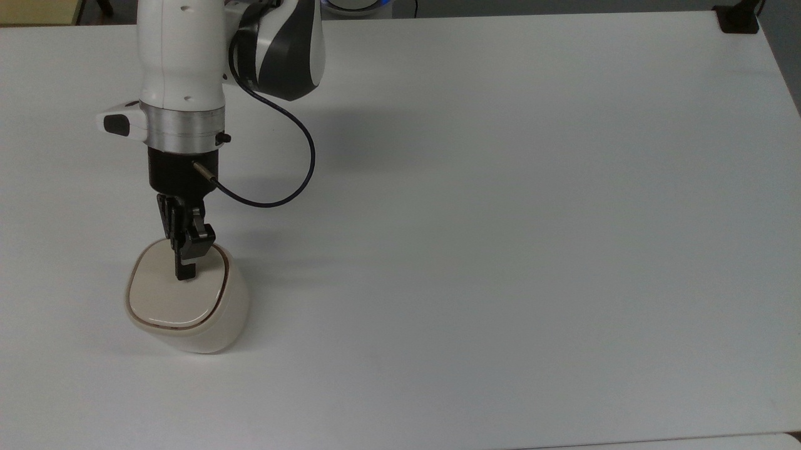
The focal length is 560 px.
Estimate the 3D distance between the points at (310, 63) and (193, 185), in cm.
19.0
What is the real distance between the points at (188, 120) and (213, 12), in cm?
11.1
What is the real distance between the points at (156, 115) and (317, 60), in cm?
18.5
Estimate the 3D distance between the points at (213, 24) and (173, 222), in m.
0.235
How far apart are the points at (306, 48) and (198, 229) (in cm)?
23.8
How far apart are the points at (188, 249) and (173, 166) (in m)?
0.098
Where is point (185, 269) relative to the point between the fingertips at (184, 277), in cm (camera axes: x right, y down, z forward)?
0.9, -1.1, -2.0
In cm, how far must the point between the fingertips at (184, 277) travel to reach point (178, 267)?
2.5
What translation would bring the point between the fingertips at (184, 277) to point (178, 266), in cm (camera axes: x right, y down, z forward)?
-0.1, -1.5, -2.0
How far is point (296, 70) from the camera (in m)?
0.627
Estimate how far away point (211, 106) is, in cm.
58.9
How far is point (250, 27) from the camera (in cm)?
61.6
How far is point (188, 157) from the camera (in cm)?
64.5
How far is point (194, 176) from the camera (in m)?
0.617
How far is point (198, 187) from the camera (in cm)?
62.6
